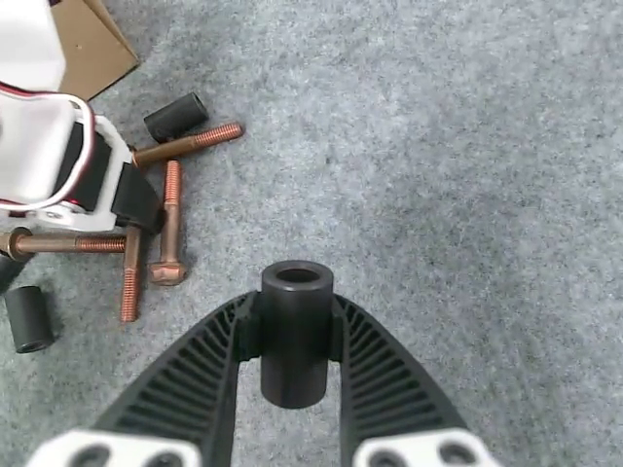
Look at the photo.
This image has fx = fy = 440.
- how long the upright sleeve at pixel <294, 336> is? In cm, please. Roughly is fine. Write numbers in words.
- four centimetres
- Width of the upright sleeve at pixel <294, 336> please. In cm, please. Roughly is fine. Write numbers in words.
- two centimetres
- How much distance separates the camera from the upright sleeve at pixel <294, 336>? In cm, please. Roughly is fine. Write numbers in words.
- eleven centimetres
